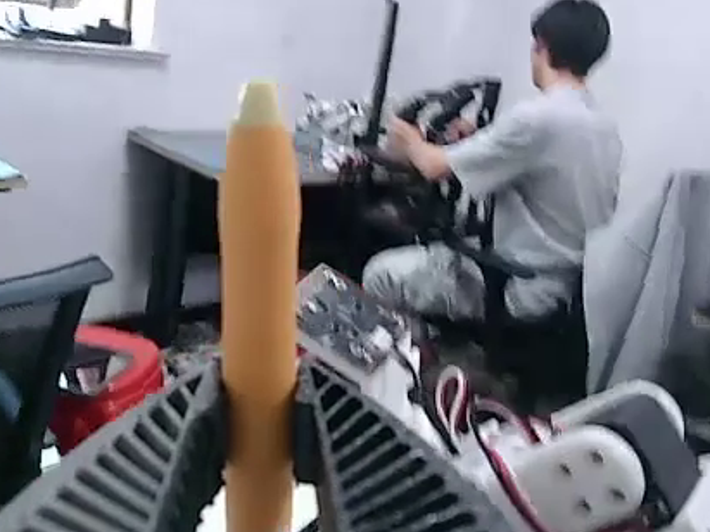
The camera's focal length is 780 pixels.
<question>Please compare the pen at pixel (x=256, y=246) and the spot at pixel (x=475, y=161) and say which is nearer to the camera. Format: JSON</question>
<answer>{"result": "pen at pixel (x=256, y=246)"}</answer>
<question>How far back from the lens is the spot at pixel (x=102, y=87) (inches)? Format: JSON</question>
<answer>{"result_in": 90.1}</answer>
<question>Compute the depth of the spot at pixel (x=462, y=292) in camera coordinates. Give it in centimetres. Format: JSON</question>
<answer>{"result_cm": 210.6}</answer>
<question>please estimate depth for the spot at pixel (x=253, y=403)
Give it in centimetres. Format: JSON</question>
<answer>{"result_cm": 12.8}</answer>
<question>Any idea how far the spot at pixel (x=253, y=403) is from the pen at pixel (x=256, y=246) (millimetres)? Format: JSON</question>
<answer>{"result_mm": 26}</answer>
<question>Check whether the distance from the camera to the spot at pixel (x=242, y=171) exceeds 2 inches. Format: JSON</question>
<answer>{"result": true}</answer>
